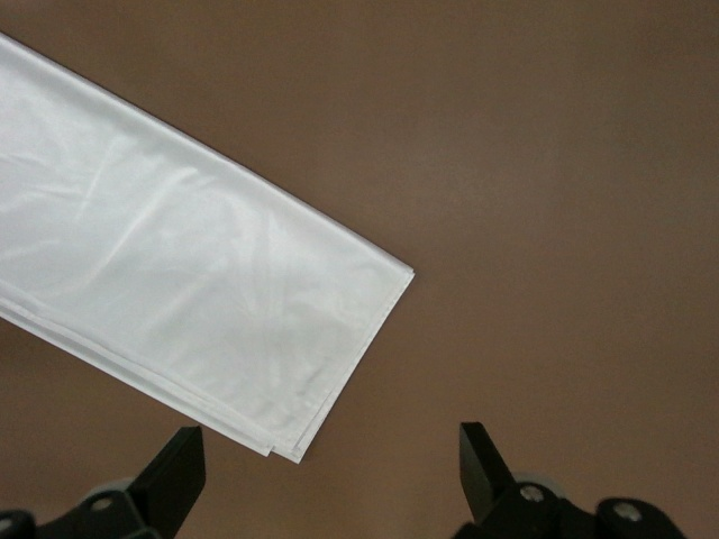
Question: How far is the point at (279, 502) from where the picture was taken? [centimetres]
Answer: 66.8

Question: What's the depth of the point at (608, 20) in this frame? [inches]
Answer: 22.9

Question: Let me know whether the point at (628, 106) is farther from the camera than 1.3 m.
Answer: nope

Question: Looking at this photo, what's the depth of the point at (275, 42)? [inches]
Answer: 23.2

